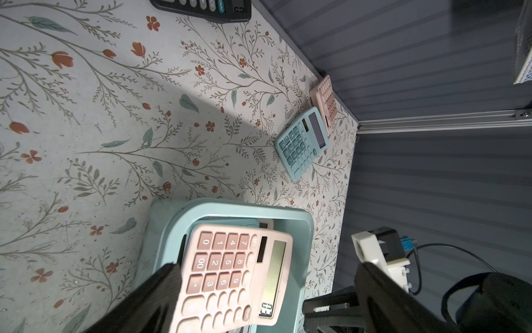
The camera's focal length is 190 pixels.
<question>Say how far the tool tip is from the black calculator at (217,10). Use inches.</question>
<answer>About 13.1 in</answer>
<question>Give the distance from the end effector fingertips to the blue calculator at (303,140). Use inches.</question>
<answer>About 15.4 in</answer>
